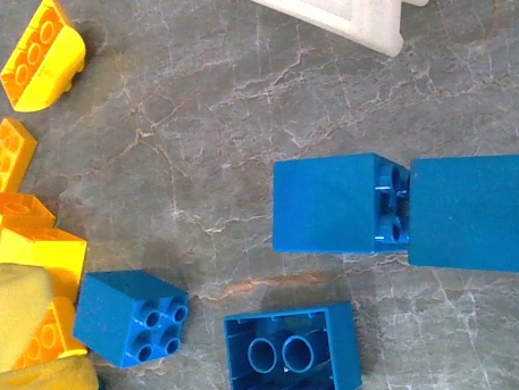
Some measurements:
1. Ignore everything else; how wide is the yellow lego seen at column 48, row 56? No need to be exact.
Somewhere near 4 cm.
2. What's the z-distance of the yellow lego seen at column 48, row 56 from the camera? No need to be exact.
Approximately 25 cm.
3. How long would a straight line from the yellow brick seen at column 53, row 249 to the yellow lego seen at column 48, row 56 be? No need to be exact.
Estimated: 11 cm.
